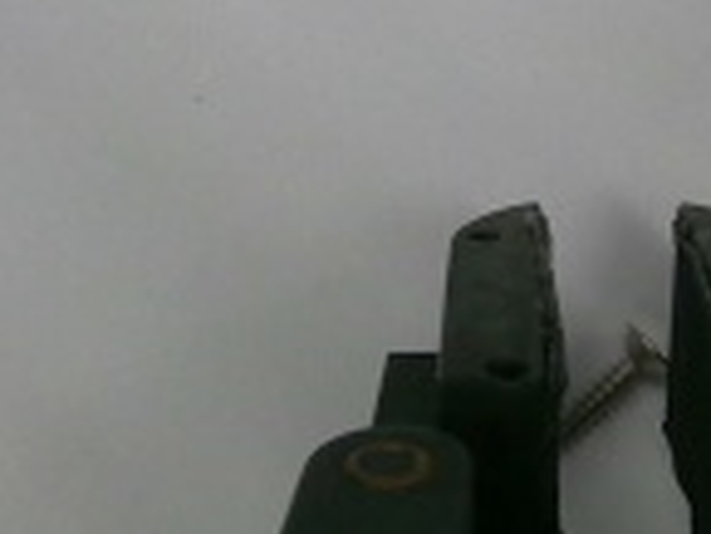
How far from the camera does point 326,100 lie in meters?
0.123

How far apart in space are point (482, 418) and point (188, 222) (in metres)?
0.060

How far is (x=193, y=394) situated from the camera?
0.403 feet

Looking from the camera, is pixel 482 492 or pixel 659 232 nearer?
pixel 482 492

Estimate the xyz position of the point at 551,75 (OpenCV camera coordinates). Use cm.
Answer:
(2.2, -2.2, 11.8)

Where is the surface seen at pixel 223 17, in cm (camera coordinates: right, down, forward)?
(-1.5, -2.9, 12.7)

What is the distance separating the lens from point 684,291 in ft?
0.279

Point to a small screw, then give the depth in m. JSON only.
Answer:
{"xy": [605, 379], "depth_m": 0.112}

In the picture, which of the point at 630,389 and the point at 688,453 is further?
the point at 630,389

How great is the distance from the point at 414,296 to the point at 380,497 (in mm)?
53

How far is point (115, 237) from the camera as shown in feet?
0.415

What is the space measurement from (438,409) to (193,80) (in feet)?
0.215

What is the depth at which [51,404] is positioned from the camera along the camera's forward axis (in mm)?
126

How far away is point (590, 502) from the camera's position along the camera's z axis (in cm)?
11.3

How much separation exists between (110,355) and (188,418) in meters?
0.012

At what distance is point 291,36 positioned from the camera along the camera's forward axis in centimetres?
12.5

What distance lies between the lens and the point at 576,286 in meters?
0.115
